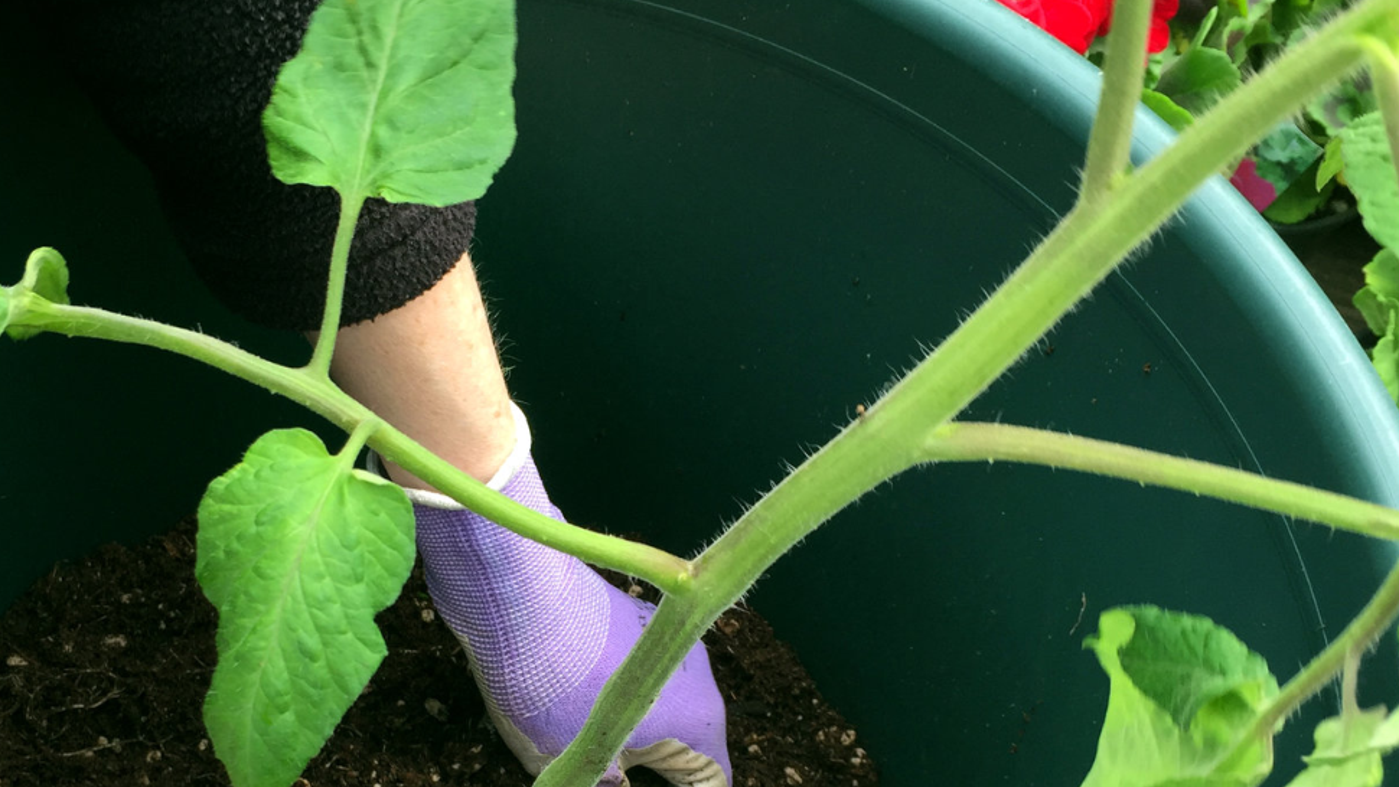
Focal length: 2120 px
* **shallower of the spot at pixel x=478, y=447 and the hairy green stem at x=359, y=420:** hairy green stem at x=359, y=420
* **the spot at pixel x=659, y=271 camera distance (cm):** 97.5
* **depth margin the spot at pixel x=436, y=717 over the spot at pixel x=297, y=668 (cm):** 45.5
